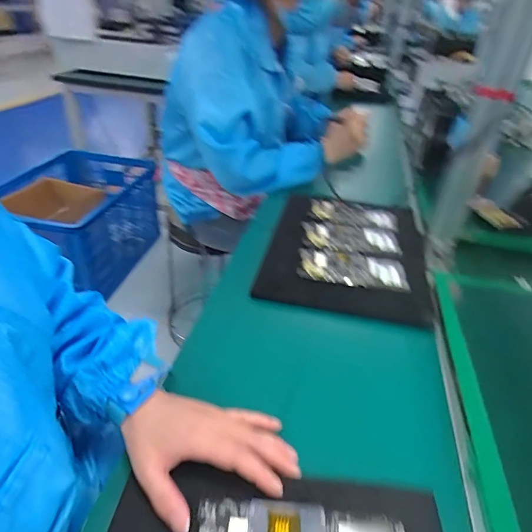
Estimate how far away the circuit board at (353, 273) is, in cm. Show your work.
Edge pixels: (297, 267), (407, 280)
Real size ≈ 16.6 cm
Size in pixels = √((407 - 297)² + (280 - 267)²) = 111 px
Focal length ≈ 380 px
Distance from the camera = focal length · real size / size in pixels = 380 · 16.6 / 111 = 56.8 cm
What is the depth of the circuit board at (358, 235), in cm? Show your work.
Edge pixels: (304, 233), (399, 243)
Real size ≈ 16.1 cm
Size in pixels = √((399 - 304)² + (243 - 233)²) = 96 px
Distance from the camera = focal length · real size / size in pixels = 380 · 16.1 / 96 = 63.7 cm
